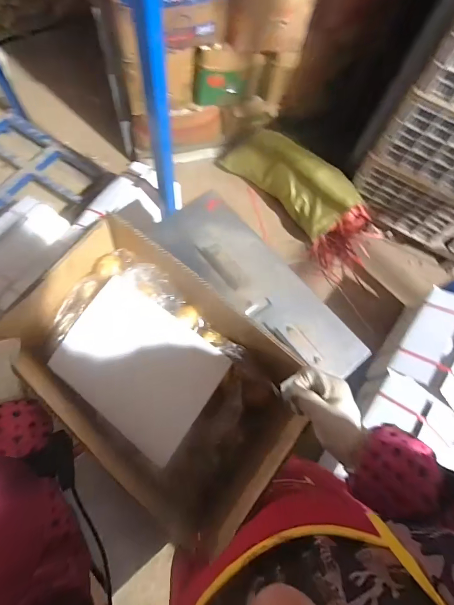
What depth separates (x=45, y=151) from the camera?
1.609 m

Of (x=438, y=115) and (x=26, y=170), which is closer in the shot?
(x=438, y=115)

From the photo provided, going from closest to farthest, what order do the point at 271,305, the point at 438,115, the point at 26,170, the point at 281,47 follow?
the point at 271,305
the point at 438,115
the point at 281,47
the point at 26,170

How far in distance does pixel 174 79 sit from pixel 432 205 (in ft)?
4.126

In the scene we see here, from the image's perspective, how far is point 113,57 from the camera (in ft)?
4.299

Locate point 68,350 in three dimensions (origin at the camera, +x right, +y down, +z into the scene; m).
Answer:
(-0.267, 0.077, 0.547)

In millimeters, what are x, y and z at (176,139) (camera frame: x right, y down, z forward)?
(-283, -897, 1742)

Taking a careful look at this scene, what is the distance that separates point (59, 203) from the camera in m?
1.627

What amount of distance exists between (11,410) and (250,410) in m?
0.342

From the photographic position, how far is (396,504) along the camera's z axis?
378 millimetres

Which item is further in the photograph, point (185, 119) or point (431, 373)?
point (185, 119)

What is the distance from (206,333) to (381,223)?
58.32 inches

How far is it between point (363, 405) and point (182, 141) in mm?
1526

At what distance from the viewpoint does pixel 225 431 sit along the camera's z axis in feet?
1.746

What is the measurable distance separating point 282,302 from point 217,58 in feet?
3.919

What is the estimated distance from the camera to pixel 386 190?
156.5 cm

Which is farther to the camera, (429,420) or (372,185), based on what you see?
(372,185)

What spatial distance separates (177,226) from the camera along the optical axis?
86.3 centimetres

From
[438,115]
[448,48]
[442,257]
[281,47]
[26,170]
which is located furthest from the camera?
[442,257]

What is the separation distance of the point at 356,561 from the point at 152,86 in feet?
3.226

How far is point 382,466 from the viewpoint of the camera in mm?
392

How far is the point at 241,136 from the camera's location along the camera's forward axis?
1723mm

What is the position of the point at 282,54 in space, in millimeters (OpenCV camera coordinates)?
(234, -1069, 1372)
